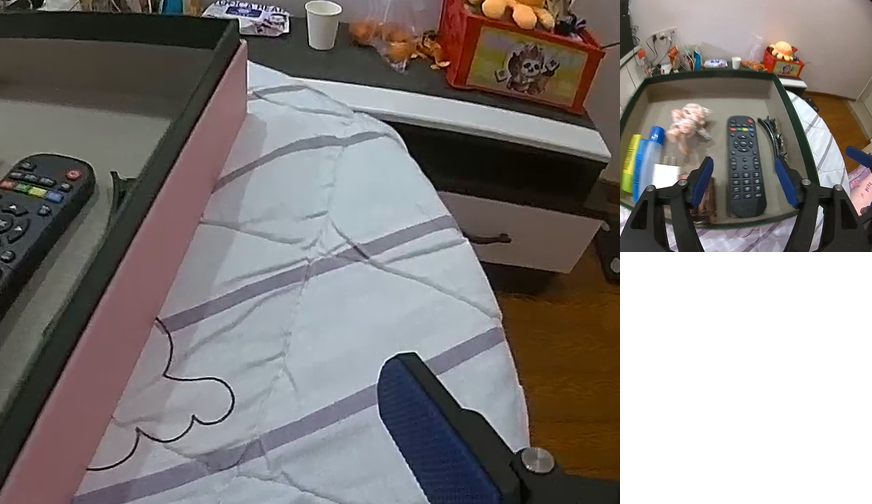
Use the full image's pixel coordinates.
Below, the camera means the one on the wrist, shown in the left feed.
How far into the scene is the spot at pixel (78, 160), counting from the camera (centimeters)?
Around 21.7 centimeters

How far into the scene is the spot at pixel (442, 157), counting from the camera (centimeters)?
Around 89.6 centimeters

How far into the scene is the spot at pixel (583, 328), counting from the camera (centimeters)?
Around 109.4 centimeters

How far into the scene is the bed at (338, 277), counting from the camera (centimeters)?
Around 20.5 centimeters

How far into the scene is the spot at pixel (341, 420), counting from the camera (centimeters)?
Around 16.6 centimeters

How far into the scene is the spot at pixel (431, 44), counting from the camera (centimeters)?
Around 100.0 centimeters

